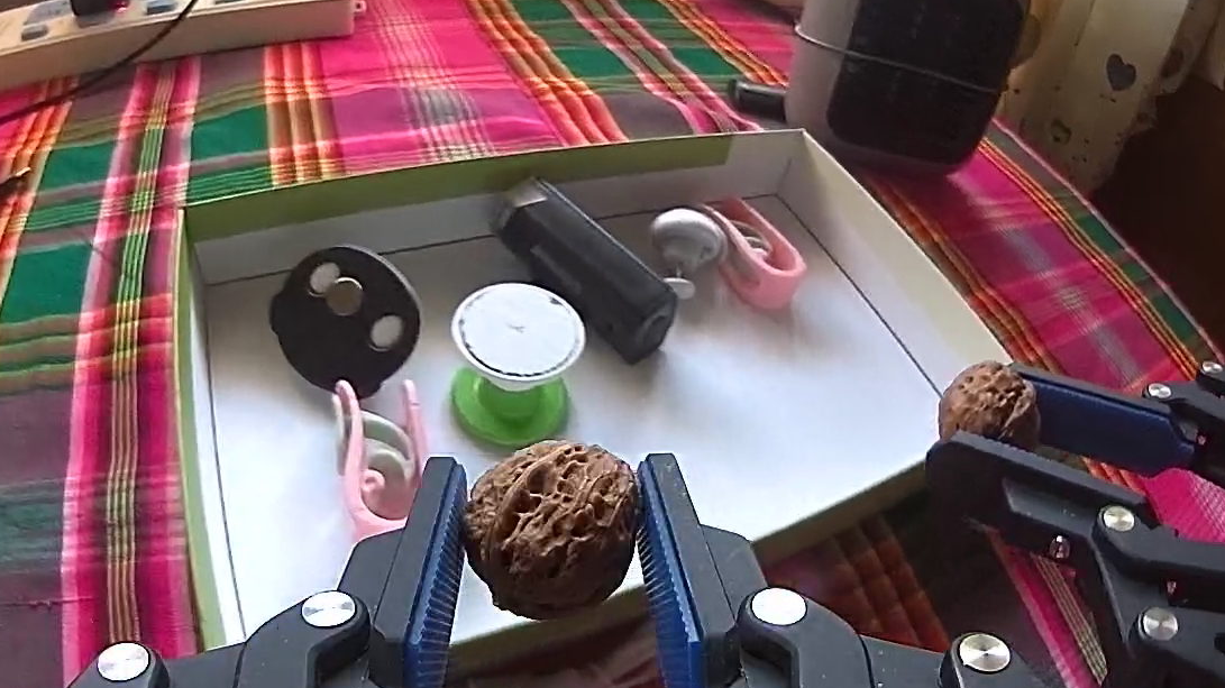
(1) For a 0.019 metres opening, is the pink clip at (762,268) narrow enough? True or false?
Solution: false
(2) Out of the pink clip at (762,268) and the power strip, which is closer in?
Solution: That would be the pink clip.
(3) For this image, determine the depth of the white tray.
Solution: I'd say 0.209 metres.
